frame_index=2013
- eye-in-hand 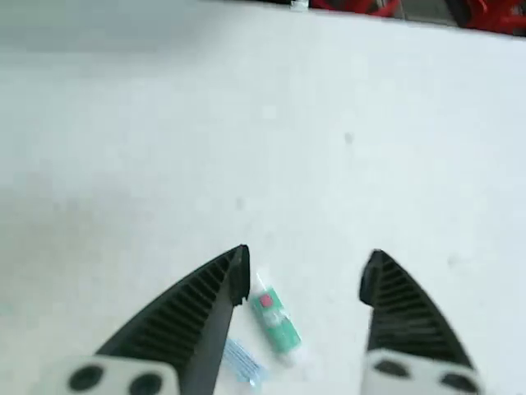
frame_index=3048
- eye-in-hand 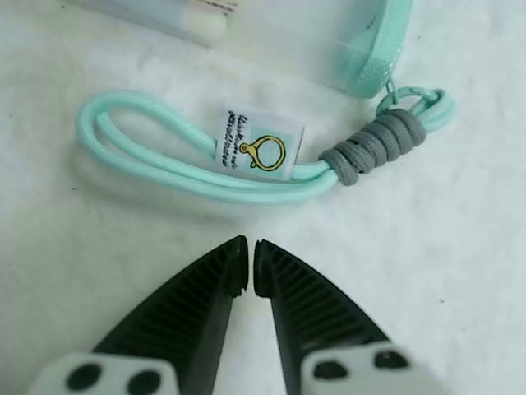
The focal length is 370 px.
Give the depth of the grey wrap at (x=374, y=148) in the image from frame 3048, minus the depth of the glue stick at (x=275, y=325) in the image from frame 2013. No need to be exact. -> -14 centimetres
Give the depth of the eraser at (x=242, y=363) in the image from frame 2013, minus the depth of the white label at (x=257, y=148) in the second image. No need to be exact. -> 13 centimetres
